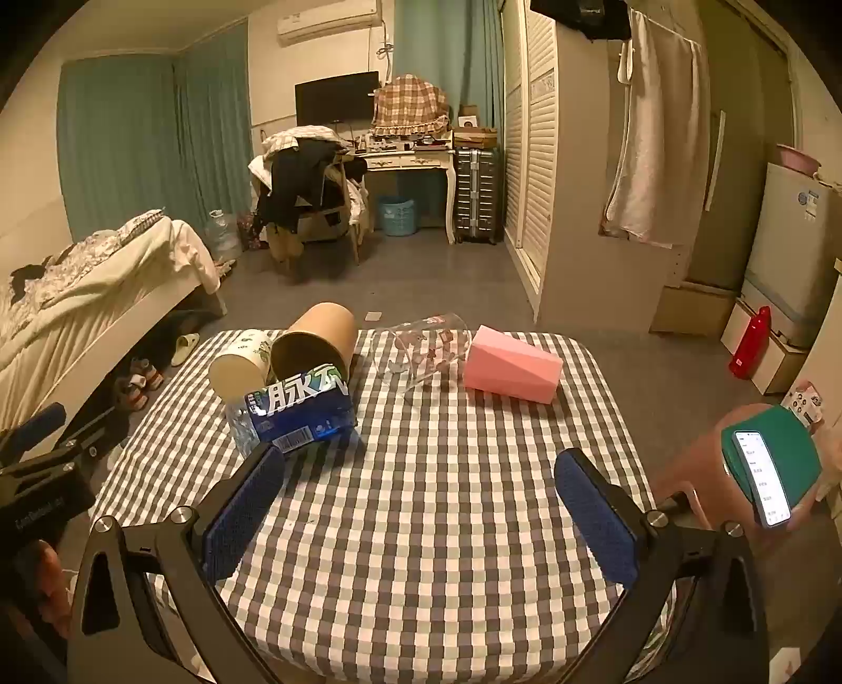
The width of the pink faceted cup at (513, 362) is 0.06 m.
Measured from the camera, the pink faceted cup at (513, 362) is 0.31 m away.
The white patterned paper cup at (242, 362) sits 0.31 m from the camera.
